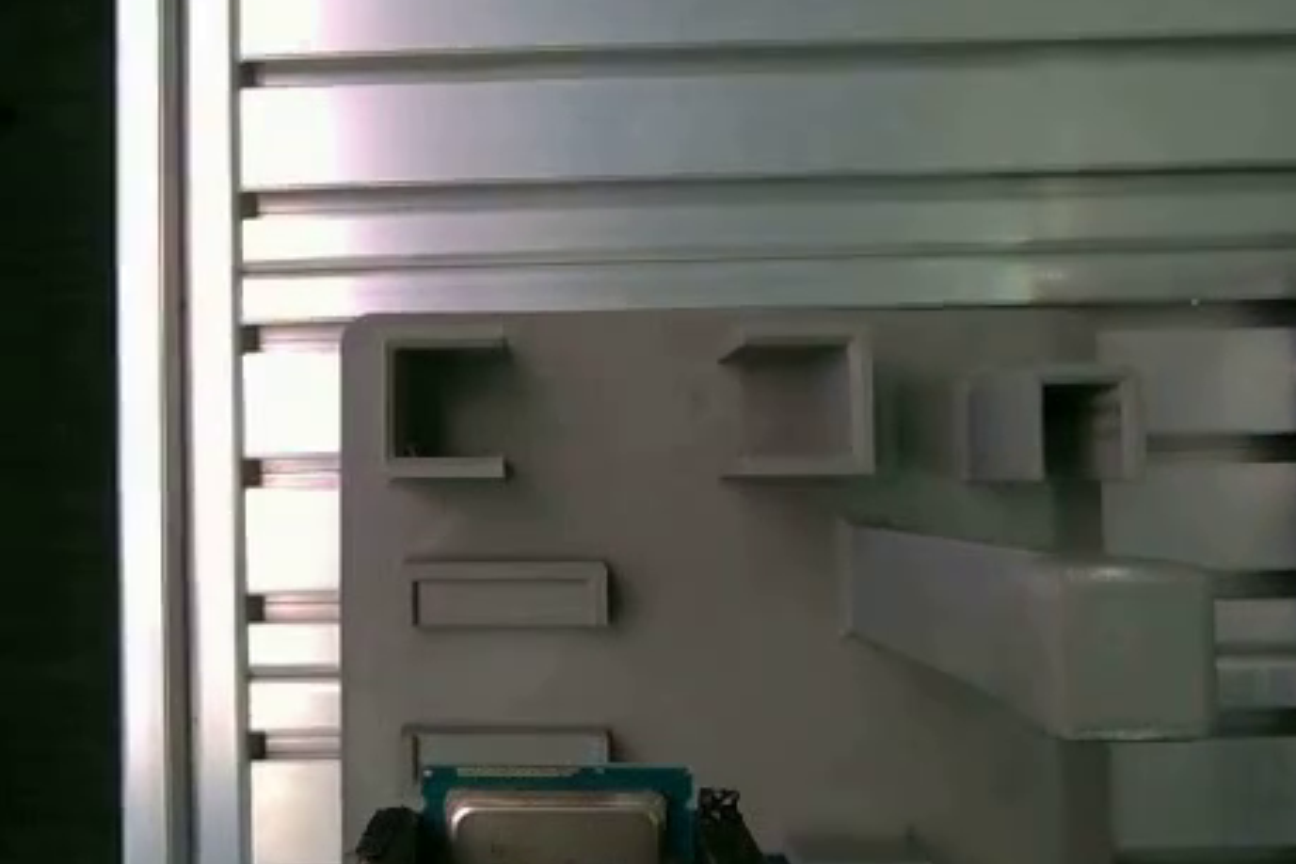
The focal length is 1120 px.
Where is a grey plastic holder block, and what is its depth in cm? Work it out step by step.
Pixel: (1060, 422)
Edge pixels: (958, 426), (1142, 420)
Span in the image = sqrt((1142 - 958)**2 + (426 - 420)**2) = 184 px
Physical span ~ 4.7 cm
Depth = focal length * physical span / span in the image = 1120 * 4.7 / 184 = 28.6 cm
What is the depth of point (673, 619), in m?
0.318
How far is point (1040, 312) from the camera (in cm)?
32.2
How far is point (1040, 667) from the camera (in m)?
0.183
